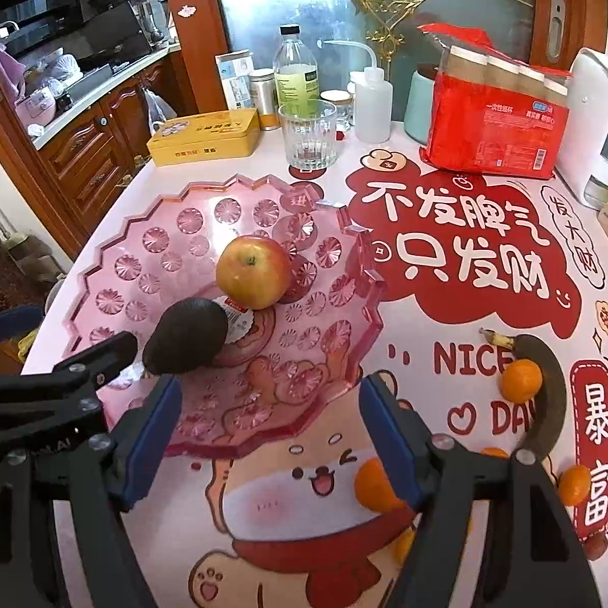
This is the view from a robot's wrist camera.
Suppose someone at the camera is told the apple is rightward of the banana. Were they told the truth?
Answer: no
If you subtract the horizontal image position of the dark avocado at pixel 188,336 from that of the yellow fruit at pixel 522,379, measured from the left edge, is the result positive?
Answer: yes
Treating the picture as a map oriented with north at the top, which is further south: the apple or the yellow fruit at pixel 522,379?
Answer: the yellow fruit
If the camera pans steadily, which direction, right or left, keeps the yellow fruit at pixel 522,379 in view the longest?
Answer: right
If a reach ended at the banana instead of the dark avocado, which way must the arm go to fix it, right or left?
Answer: left
